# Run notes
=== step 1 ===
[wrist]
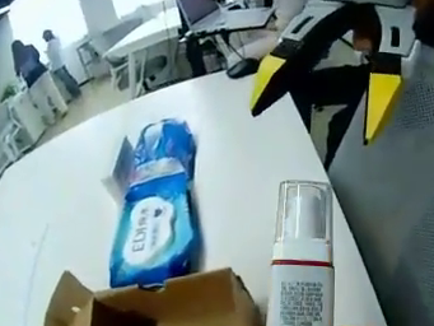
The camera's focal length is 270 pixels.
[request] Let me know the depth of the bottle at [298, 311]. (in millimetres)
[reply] 89
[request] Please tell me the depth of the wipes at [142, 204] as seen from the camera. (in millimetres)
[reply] 388
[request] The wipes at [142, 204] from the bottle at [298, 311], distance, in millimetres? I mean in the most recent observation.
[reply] 330
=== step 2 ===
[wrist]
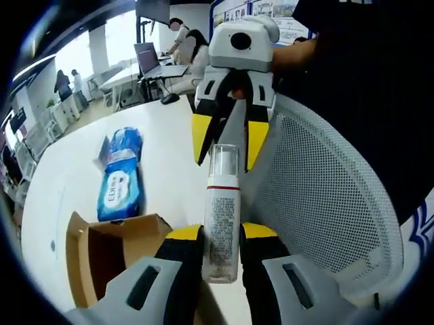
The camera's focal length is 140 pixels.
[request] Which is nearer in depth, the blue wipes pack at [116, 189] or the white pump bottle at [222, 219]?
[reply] white pump bottle
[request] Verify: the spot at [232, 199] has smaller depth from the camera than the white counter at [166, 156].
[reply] Yes.
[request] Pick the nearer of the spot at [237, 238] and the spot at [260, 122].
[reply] spot at [237, 238]
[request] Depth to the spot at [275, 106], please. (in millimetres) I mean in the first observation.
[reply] 546
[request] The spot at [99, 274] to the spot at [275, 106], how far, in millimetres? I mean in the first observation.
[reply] 449
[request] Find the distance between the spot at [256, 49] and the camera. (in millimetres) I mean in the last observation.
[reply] 122
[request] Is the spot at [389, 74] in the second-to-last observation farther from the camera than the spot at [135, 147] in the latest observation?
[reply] No.
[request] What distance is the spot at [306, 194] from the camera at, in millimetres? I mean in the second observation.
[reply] 197
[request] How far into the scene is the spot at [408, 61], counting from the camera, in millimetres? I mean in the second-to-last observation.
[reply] 148
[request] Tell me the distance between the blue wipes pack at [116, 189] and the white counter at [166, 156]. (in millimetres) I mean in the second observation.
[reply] 172
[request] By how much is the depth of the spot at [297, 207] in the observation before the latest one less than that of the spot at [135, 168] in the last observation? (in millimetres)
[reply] 202
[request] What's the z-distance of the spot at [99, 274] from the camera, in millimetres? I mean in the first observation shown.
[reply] 358
